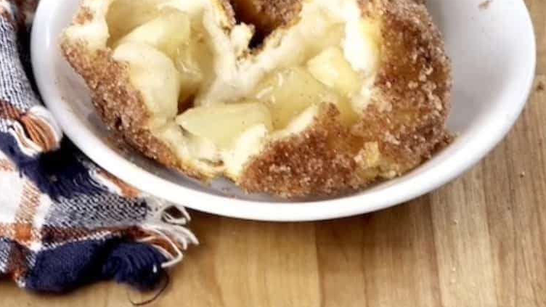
Estimate the camera's range to the white ceramic plate.
=> 0.658 m
